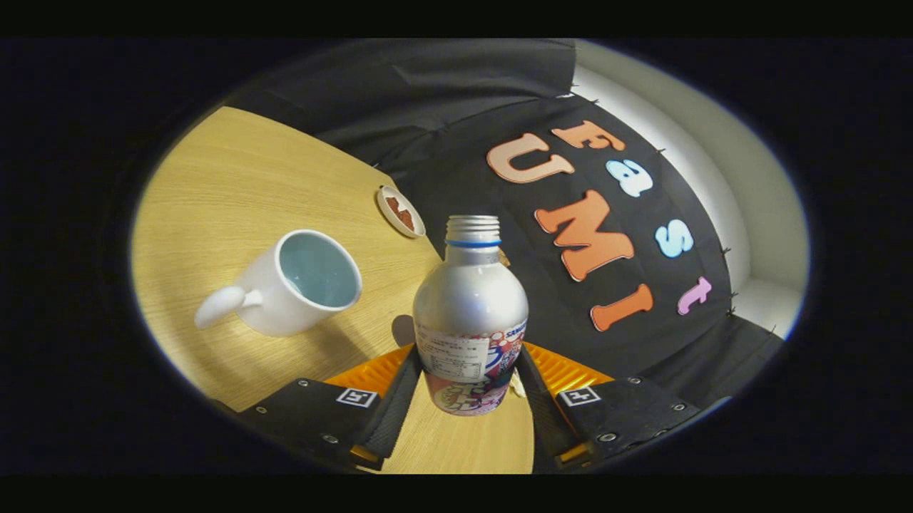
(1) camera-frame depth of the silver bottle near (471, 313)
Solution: 10.6 cm
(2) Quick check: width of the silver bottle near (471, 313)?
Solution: 6.2 cm
